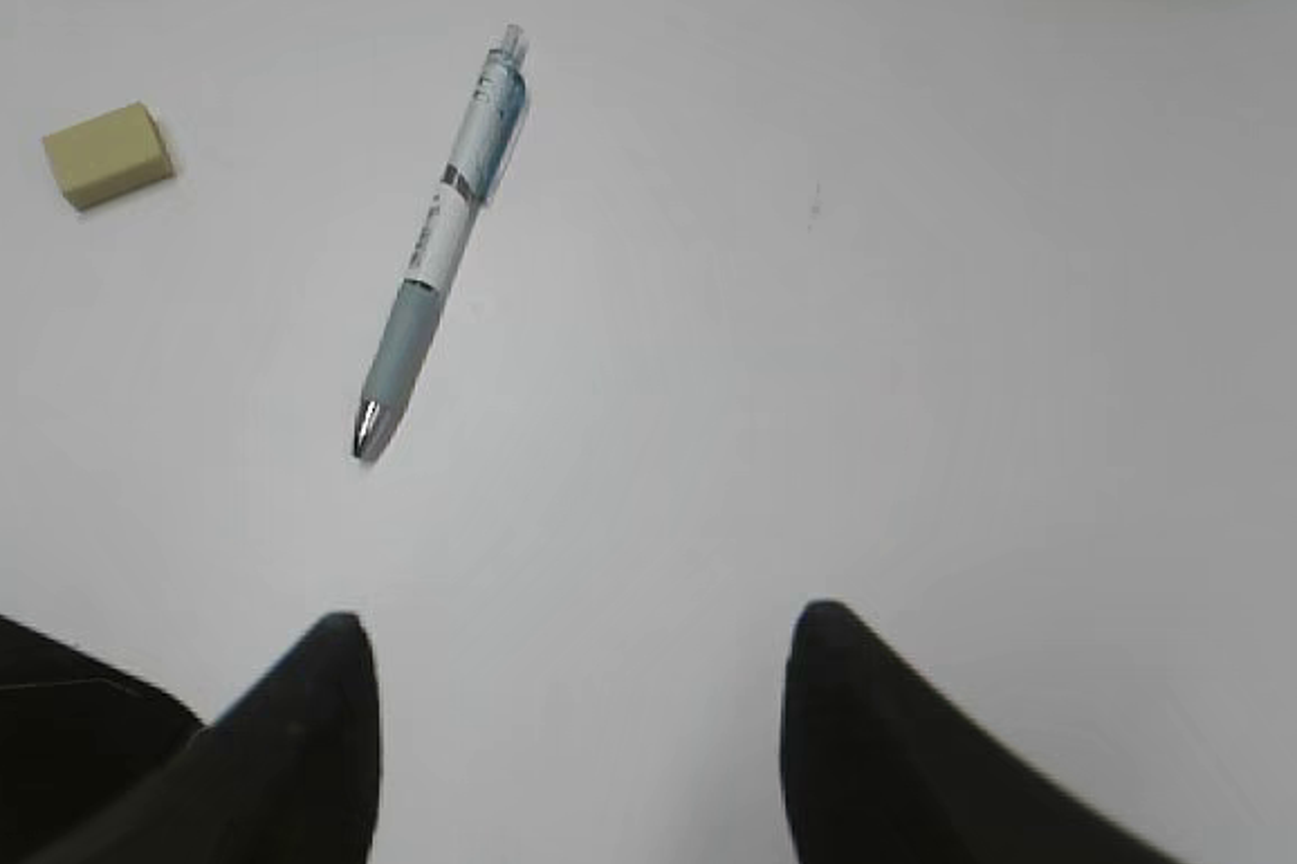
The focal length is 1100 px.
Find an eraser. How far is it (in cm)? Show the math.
Location: (106, 153)
Edge pixels: (55, 177), (162, 136)
Size in pixels = √((162 - 55)² + (177 - 136)²) = 115 px
Actual size ≈ 3.3 cm
Distance = focal length × actual size / size in pixels = 1100 × 3.3 / 115 = 31.6 cm
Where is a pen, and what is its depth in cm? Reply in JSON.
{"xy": [431, 268], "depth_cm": 32.4}
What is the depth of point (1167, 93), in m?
0.35
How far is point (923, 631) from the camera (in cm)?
30.6
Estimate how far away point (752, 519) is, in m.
0.31
